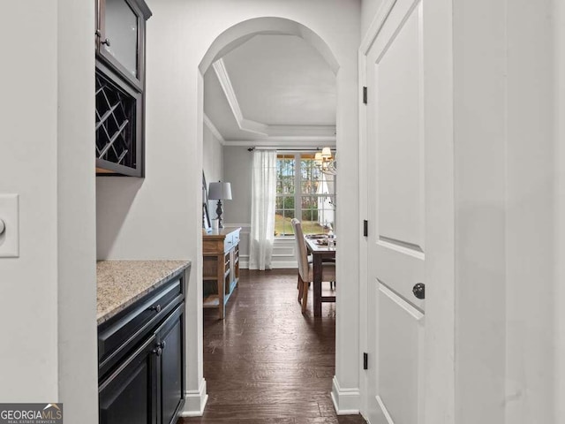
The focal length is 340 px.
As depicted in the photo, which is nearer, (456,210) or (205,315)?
(456,210)

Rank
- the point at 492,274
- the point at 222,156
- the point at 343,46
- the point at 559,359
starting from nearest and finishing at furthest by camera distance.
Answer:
1. the point at 559,359
2. the point at 492,274
3. the point at 343,46
4. the point at 222,156

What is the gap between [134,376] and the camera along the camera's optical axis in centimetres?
125

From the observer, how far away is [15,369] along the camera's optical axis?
0.58m

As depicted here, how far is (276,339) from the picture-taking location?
10.0 feet

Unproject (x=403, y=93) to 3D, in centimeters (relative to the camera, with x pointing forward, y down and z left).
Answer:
(143, -50, -51)

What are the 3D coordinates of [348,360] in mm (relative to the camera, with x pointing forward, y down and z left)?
(1996, 883, -390)

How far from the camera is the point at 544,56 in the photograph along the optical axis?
626 mm

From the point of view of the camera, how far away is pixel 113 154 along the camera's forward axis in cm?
170

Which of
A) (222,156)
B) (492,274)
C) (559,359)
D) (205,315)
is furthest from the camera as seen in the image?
(222,156)

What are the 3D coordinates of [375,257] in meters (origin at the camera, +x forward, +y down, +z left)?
(1.78, 0.24, -0.49)

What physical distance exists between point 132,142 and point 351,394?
1.91m

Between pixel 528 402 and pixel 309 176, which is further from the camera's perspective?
pixel 309 176

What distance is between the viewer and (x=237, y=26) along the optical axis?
2.02 m

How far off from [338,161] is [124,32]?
134cm

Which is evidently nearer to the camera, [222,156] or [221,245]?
[221,245]

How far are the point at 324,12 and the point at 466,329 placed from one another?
1947 mm

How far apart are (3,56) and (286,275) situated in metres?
5.68

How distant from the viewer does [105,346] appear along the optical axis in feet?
3.41

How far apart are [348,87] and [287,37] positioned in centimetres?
139

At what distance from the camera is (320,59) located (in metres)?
3.53

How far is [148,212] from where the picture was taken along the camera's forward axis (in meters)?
1.98

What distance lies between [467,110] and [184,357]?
185cm
